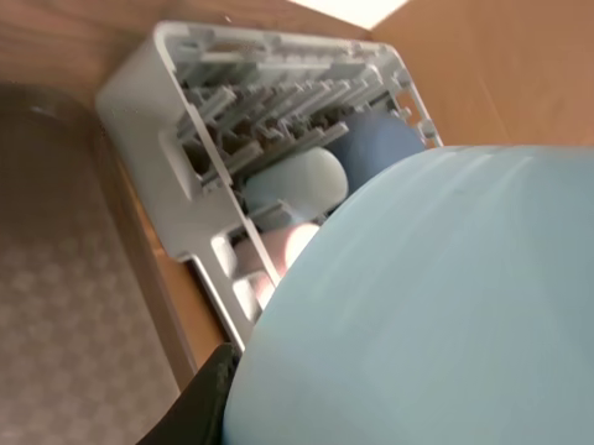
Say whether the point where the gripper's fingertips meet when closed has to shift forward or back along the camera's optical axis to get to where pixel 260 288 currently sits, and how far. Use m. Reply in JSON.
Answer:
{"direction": "forward", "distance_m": 0.229}

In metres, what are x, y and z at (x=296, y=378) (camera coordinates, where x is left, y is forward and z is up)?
(0.000, 0.066, -0.026)

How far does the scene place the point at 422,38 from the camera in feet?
2.65

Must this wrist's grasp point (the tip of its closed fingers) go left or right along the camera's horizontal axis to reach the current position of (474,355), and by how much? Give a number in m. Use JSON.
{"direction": "right", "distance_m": 0.025}

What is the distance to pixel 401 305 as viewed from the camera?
6.3cm

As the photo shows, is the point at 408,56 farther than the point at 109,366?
Yes

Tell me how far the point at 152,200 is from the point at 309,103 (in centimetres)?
26.2

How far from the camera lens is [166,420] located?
0.06 m

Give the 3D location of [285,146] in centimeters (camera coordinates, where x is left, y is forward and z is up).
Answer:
(1.2, 40.8, 7.7)

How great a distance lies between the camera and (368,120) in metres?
0.50

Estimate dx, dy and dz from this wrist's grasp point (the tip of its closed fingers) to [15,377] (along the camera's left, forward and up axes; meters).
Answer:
(0.176, 0.155, -0.064)

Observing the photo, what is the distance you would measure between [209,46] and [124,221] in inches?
6.79

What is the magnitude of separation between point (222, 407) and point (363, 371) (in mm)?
24

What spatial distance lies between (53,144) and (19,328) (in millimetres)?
142

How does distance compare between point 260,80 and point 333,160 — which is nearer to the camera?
point 333,160

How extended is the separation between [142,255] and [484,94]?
696mm

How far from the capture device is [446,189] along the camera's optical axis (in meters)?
0.07

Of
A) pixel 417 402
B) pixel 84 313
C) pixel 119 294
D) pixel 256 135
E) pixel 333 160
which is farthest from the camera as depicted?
pixel 256 135

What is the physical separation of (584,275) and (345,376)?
3.7 centimetres

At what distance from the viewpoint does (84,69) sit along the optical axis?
1.169 ft

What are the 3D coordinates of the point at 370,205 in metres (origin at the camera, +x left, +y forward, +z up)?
(-0.014, 0.078, 0.003)

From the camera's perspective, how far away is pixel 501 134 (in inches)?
29.55

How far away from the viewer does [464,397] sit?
0.174 feet

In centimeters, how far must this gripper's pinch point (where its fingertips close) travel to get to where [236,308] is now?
24.2

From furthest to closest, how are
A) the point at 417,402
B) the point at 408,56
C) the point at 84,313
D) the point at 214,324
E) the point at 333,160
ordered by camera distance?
the point at 408,56 → the point at 333,160 → the point at 214,324 → the point at 84,313 → the point at 417,402

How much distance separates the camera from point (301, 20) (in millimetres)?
674
